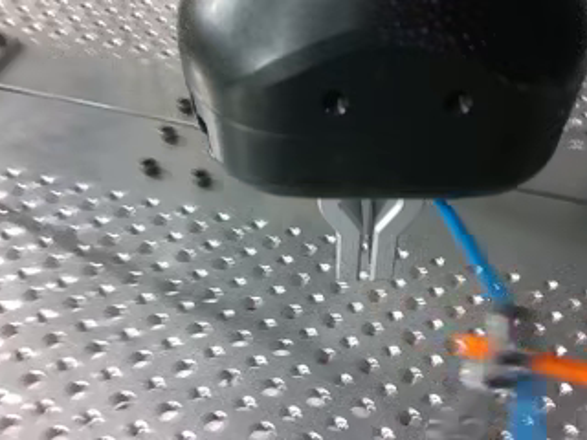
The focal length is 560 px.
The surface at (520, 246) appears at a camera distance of 306mm.
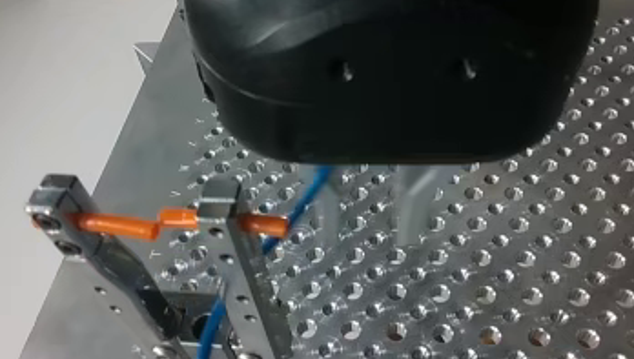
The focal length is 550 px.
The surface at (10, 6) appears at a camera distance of 527mm.
